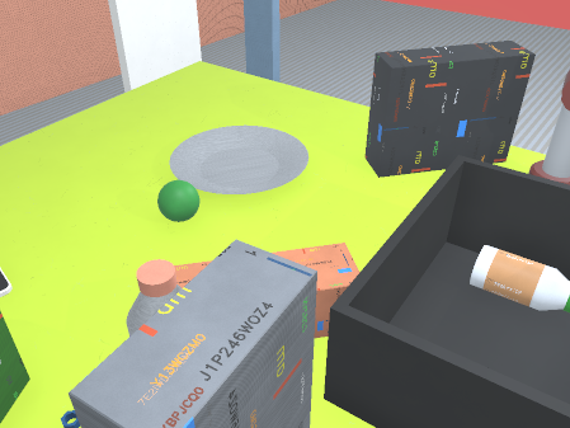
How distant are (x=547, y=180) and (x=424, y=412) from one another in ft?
0.99

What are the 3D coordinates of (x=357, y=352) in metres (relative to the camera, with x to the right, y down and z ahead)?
(0.059, 0.114, 0.451)

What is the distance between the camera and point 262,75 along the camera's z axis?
7.321 feet

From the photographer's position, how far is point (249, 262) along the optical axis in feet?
1.16

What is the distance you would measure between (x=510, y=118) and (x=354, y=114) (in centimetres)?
28.2

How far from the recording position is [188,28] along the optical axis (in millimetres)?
2233

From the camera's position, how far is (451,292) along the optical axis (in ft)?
2.06

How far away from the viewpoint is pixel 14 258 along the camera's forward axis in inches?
26.69

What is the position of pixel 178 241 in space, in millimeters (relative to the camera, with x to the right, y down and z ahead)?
(-140, 37, 706)

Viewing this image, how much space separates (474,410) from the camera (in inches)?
16.09

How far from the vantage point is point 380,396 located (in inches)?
18.22

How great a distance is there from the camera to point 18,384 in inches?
19.93

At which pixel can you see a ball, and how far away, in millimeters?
[178, 201], 705 millimeters

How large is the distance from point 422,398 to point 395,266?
13.6 cm
